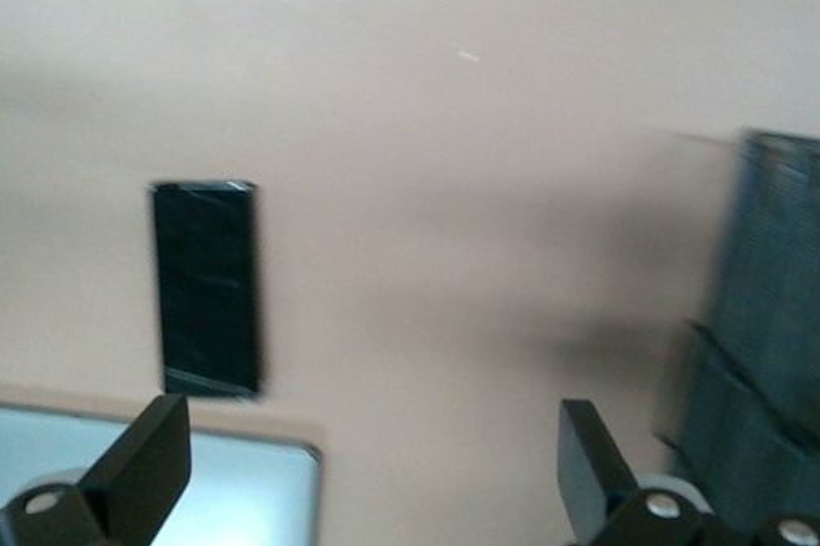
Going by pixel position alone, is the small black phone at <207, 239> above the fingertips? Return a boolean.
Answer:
True.
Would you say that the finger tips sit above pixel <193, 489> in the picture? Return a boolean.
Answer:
True.
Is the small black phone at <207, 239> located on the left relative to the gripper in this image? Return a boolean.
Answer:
True
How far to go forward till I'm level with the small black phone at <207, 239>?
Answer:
Around 10.8 in.
